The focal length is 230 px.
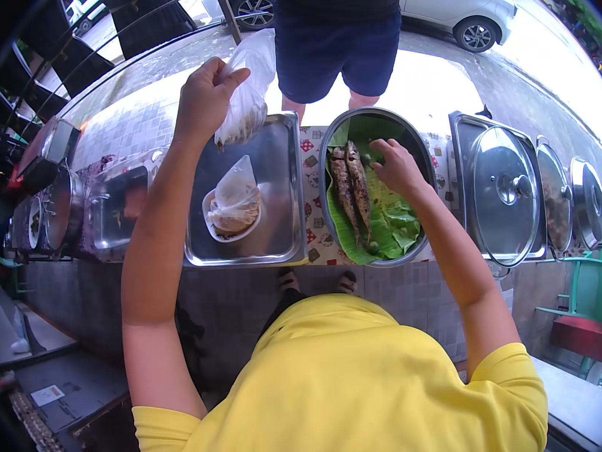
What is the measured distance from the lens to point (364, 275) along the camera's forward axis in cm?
130.0

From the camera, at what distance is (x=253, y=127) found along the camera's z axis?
32.4 cm

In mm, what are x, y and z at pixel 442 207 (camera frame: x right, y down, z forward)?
(219, -30, 314)

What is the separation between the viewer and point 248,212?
403 millimetres

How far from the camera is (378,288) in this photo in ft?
4.204

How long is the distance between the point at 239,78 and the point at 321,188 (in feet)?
0.870

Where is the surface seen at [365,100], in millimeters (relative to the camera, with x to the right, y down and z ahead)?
(245, -491, 783)

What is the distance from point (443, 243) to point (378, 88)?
686 millimetres

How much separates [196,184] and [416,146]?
1.630 feet

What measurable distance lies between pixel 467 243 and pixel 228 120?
1.210ft

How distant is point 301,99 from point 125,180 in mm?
599

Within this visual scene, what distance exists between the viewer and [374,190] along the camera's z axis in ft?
1.597

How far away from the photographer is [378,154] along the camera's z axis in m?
0.422

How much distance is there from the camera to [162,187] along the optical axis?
20.0cm

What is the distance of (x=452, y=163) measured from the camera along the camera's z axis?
1.534 feet

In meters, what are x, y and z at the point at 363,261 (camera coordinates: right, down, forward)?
(0.114, 0.064, 0.413)

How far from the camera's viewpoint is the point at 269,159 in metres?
0.573

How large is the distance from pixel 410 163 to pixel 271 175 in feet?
1.149
